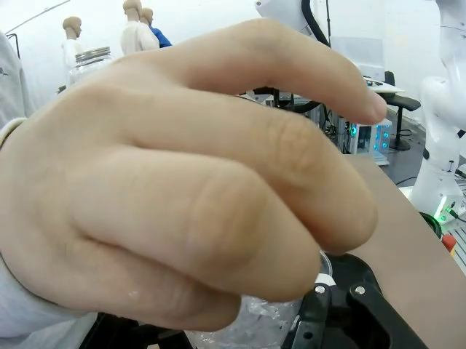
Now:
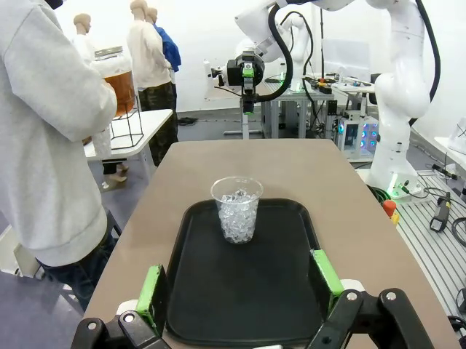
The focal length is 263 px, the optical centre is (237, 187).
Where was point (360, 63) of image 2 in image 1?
[374, 61]
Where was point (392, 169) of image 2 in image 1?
[441, 192]
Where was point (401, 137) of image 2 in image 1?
[452, 154]
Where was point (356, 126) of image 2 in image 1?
[369, 128]
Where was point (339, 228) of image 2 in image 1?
[408, 288]
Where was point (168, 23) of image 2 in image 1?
[165, 25]
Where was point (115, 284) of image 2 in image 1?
out of view
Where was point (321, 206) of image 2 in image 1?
[381, 256]
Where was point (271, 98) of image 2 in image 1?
[307, 109]
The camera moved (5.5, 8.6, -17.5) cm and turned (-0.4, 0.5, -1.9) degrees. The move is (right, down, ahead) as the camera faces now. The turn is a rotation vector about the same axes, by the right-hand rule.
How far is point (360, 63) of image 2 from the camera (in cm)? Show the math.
In image 1: (374, 61)
Lens distortion: too large to triangulate
Estimated depth ≈ 197.7 cm
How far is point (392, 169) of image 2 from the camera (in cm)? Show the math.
In image 1: (441, 192)
Lens distortion: too large to triangulate
Estimated depth ≈ 76.3 cm
